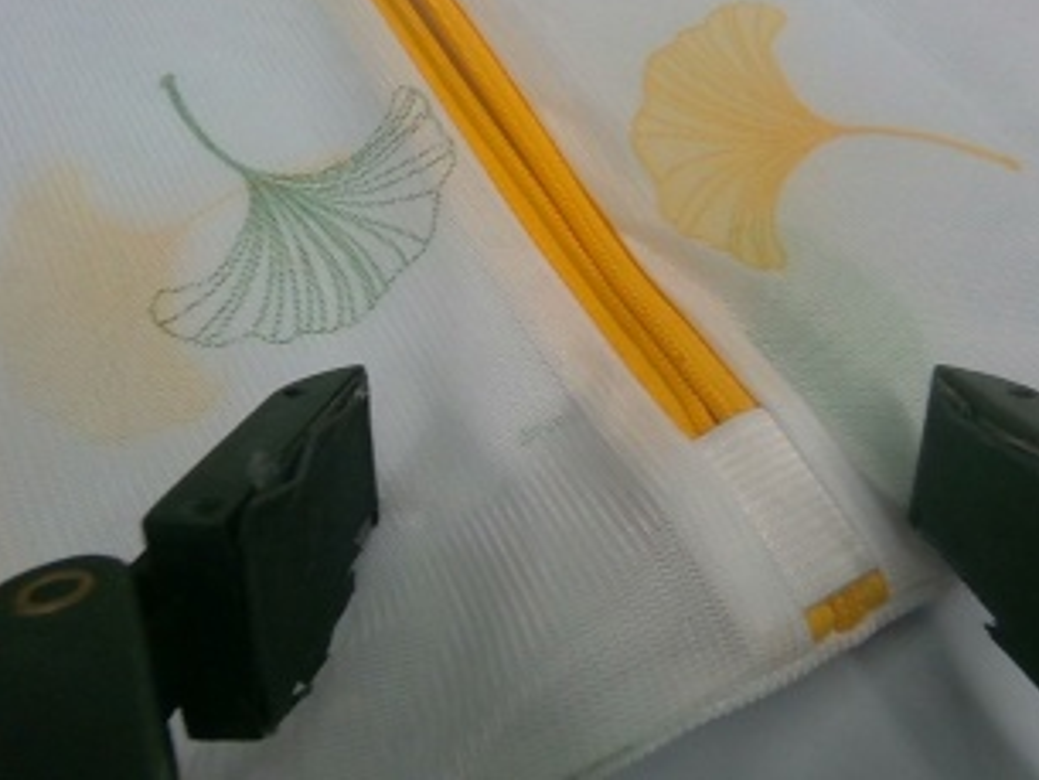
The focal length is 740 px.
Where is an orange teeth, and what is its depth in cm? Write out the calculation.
Pixel: (560, 202)
Endpoints: (516, 213), (573, 171)
Apparent size = sqrt((573 - 516)^2 + (213 - 171)^2) = 71 px
Real size ≈ 1.2 cm
Distance from the camera = focal length * real size / apparent size = 740 * 1.2 / 71 = 12.5 cm
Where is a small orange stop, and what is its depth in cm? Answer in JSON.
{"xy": [846, 607], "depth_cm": 9.4}
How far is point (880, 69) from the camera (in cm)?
13.0
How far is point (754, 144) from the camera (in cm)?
12.5
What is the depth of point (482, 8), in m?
0.137
